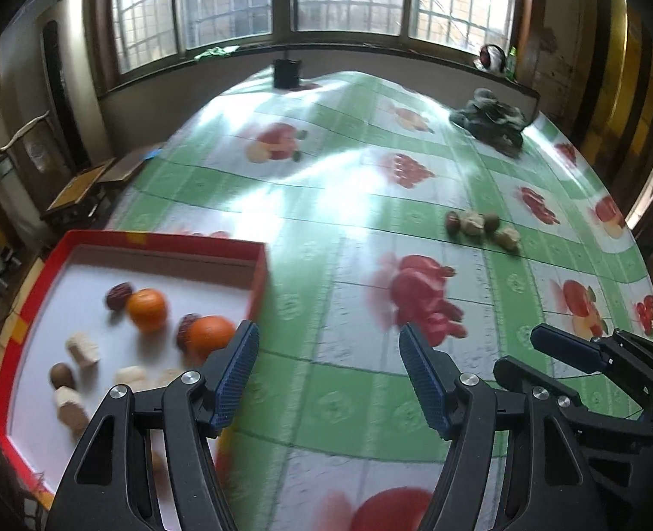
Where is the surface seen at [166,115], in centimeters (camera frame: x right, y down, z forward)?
(-98.4, -91.4, 121.5)

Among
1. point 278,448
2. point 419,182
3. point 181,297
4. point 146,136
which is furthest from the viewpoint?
point 146,136

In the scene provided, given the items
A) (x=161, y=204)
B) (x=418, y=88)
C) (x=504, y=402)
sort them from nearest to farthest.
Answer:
(x=504, y=402), (x=161, y=204), (x=418, y=88)

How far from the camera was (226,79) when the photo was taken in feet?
3.558

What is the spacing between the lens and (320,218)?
263 millimetres

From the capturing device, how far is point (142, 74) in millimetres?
1069

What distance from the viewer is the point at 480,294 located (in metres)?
0.203

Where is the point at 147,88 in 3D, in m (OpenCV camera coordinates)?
(-1.104, -1.082, 1.067)

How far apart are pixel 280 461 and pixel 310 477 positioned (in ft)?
0.066

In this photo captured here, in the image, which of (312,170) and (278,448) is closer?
(278,448)

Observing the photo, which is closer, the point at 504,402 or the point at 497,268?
the point at 504,402

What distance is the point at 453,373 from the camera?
0.261 ft

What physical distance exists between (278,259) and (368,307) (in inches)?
3.47

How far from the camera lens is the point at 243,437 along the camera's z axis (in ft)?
0.438

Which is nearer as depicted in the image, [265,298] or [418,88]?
[265,298]

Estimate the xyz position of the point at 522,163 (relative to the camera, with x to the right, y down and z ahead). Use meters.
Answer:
(0.393, -0.204, 0.394)

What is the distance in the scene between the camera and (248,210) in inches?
10.68

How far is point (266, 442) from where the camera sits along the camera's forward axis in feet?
0.435

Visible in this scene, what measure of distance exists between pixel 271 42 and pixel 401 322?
1504 mm

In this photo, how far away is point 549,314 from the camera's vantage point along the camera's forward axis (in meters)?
0.186

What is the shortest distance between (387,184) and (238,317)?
0.227 m

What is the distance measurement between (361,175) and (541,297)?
251mm

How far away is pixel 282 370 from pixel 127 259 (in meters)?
0.191
